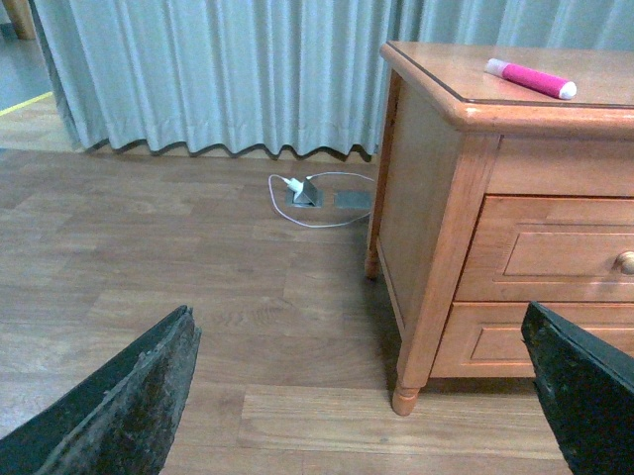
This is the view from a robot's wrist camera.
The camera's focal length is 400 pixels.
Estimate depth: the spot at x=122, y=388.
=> 0.07 m
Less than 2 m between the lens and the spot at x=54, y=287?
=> Yes
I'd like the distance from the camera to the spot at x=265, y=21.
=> 1.26 m
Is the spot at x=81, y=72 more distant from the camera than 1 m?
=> Yes
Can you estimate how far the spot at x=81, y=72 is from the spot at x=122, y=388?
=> 1.63 m
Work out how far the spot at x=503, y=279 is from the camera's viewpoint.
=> 0.47 m
